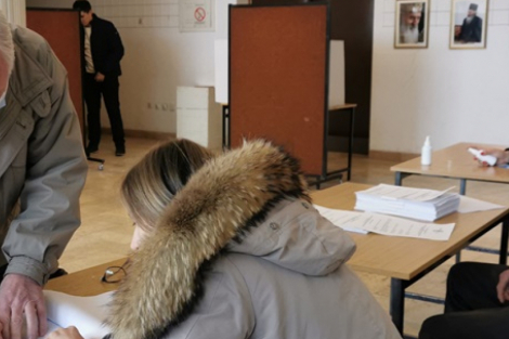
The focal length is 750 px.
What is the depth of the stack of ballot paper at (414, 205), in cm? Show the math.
Edge pixels: (355, 196), (459, 206)
True size ≈ 37.8 cm
Size in the image = √((459 − 355)² + (206 − 196)²) = 104 px
Distance = focal length × true size / size in the image = 750 × 37.8 / 104 = 272.6 cm
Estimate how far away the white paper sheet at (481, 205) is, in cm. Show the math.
Edge pixels: (459, 203), (504, 207)
True size ≈ 17.1 cm
Size in the image = √((504 − 459)² + (207 − 203)²) = 45 px
Distance = focal length × true size / size in the image = 750 × 17.1 / 45 = 285.0 cm
